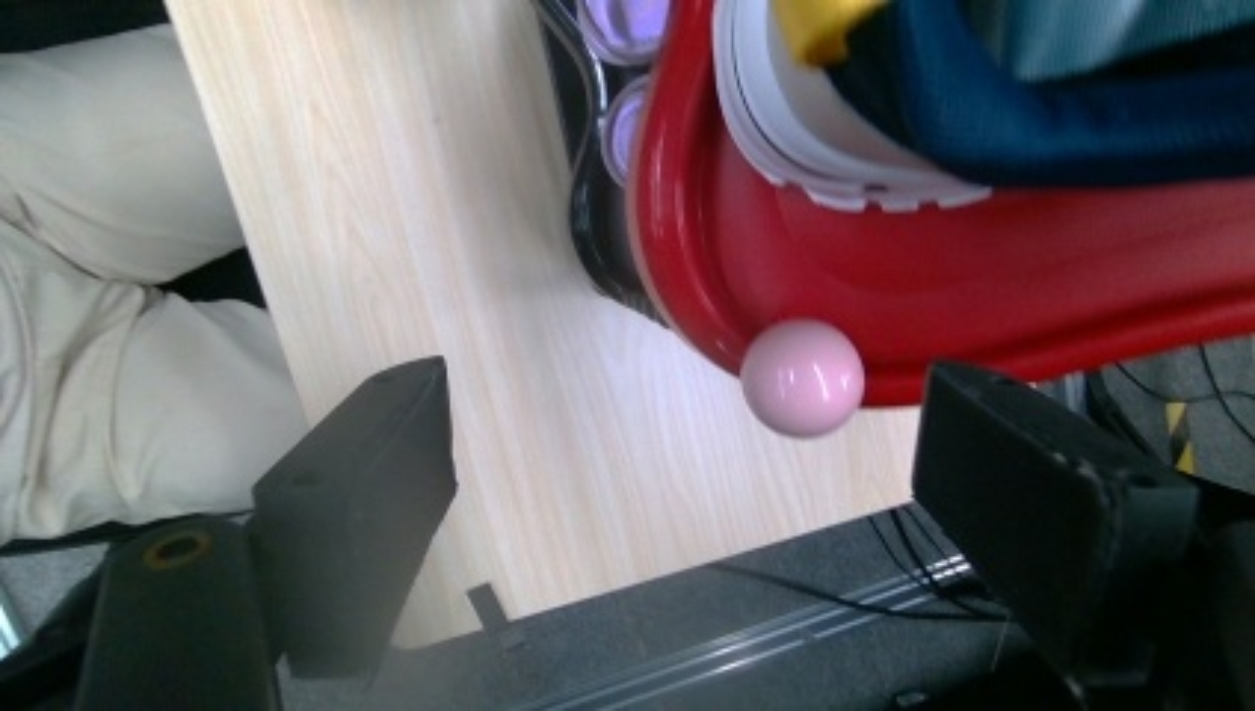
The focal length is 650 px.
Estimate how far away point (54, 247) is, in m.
0.515
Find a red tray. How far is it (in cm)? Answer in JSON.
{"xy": [1040, 285], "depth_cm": 16.9}
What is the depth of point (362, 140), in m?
0.451
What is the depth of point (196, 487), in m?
0.543
